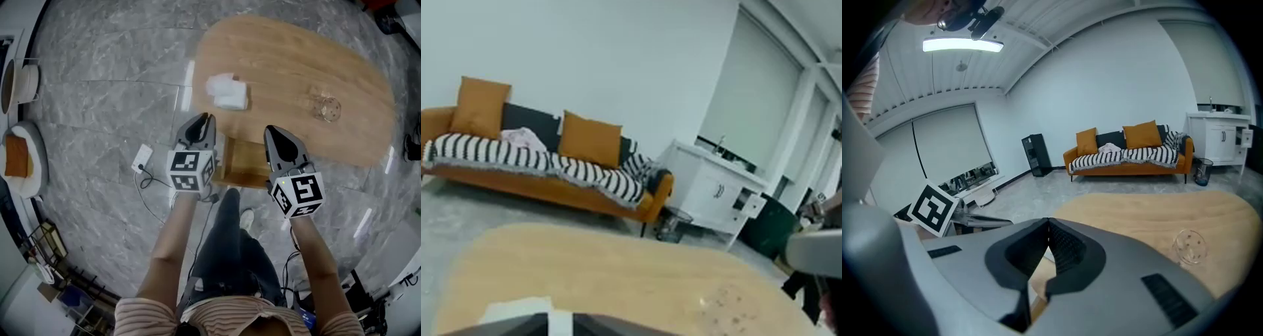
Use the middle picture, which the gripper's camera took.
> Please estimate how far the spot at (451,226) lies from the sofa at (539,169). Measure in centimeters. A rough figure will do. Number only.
59
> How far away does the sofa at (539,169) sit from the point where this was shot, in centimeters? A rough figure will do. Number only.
122
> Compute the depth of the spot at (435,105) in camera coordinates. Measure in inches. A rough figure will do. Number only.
54
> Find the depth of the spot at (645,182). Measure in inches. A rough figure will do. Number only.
67
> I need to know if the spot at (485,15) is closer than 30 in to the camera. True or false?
False
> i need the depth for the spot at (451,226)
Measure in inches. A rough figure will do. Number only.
35
